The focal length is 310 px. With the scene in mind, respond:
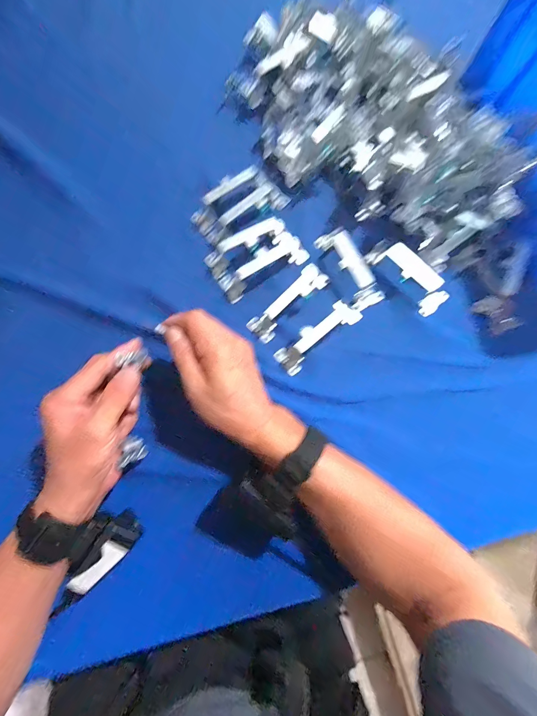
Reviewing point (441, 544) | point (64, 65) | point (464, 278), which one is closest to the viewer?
point (441, 544)

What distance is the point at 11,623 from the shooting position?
257 millimetres

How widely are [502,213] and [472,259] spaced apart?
0.176ft

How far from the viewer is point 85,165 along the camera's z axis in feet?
1.876

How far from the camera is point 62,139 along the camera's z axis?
0.546 m

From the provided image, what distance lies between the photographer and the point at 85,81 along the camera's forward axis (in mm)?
549

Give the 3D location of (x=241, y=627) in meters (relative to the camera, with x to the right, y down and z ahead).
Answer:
(-0.033, 0.332, 0.384)

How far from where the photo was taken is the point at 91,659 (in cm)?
29.6

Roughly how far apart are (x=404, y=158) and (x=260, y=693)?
2.014 feet

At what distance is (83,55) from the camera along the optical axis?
53.2 cm

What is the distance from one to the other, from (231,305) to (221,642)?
40.4cm

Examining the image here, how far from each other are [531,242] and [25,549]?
1.898ft

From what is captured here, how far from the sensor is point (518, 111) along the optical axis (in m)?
0.366

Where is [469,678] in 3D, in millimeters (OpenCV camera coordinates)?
(128, 204, 199)

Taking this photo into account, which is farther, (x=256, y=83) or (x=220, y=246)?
(x=256, y=83)

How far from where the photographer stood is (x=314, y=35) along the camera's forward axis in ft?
1.277

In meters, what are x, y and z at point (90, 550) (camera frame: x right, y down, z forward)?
(-0.158, 0.171, 0.278)

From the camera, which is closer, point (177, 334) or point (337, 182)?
point (177, 334)

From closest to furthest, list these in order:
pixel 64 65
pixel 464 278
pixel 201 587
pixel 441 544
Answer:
pixel 441 544 < pixel 201 587 < pixel 464 278 < pixel 64 65

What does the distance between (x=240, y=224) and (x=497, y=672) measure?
0.438 m

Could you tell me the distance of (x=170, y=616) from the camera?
0.324 metres

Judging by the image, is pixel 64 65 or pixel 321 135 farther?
pixel 64 65

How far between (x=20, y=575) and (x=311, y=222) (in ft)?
1.508
